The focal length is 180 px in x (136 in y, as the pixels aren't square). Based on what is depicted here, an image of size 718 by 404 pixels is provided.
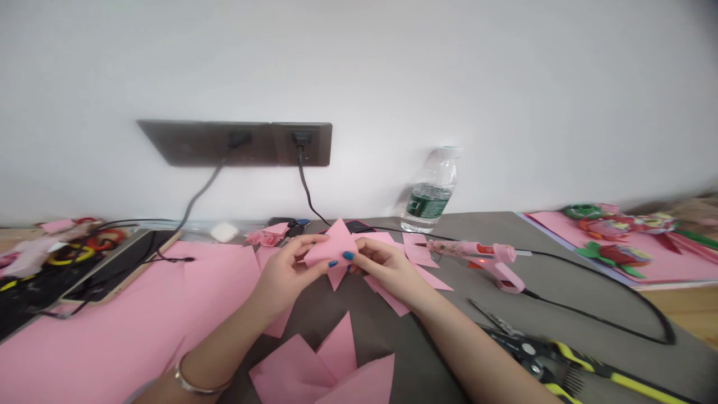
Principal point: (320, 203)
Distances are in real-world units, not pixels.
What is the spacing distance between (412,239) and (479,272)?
11.0 cm

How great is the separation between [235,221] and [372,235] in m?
0.312

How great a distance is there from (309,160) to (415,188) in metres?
0.205

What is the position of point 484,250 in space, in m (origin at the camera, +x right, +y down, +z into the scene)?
(0.230, 0.088, 0.246)

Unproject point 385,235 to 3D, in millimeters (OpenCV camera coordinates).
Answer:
(127, 86, 348)

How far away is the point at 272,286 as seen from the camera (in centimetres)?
19.7

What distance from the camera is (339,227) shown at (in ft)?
0.879

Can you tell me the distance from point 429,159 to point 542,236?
0.339 metres

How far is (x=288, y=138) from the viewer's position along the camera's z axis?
0.825 feet

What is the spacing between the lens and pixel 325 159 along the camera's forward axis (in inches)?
11.11

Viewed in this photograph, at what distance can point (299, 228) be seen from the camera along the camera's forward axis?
0.377 metres

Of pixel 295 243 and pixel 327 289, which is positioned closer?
pixel 295 243

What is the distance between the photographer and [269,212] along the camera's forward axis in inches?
16.14

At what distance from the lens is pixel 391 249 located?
0.230 m

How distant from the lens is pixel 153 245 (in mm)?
401

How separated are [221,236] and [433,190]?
414mm

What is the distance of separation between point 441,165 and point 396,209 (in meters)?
0.167

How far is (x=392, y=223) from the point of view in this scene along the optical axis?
0.409m

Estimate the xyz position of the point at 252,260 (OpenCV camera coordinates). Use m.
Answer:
(-0.116, 0.131, 0.297)
